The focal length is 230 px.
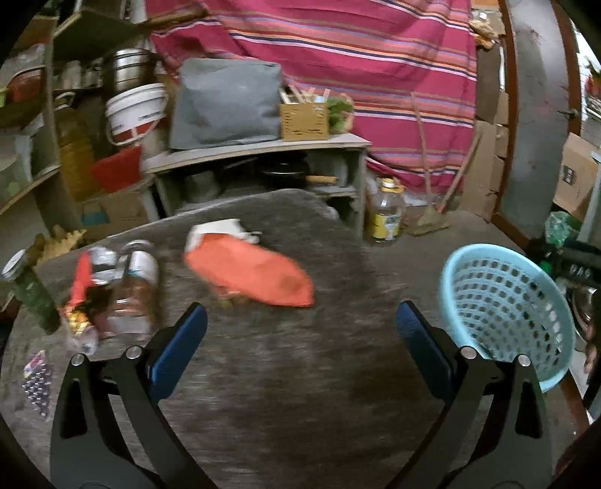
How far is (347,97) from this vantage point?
866 mm

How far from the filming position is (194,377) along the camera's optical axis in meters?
0.169

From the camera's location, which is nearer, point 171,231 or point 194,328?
point 194,328

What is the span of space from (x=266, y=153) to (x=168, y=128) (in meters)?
0.489

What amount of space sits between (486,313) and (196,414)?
1.543 ft

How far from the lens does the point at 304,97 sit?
2.253 feet

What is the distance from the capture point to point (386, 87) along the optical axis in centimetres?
97.0

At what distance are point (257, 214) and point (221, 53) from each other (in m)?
0.882

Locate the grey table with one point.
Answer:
(301, 376)

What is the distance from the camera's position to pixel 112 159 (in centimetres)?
56.2

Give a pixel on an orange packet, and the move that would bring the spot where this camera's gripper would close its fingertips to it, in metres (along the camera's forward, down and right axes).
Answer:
(255, 275), offset (0.113, 0.003, -0.047)

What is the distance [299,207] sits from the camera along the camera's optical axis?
0.412 metres

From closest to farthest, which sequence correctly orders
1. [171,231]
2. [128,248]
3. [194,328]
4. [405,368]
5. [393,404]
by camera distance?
[194,328] < [393,404] < [405,368] < [128,248] < [171,231]

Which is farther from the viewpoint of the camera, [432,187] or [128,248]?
[432,187]

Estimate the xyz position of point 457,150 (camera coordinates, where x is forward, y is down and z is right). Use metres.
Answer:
(1.186, -0.581, 1.028)

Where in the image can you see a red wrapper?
(79, 290)

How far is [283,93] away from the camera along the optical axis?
0.696 metres

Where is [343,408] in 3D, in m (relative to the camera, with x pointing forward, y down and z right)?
(0.143, 0.131, 0.033)

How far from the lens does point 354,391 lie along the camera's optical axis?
15.5 centimetres

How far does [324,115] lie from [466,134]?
1.136m
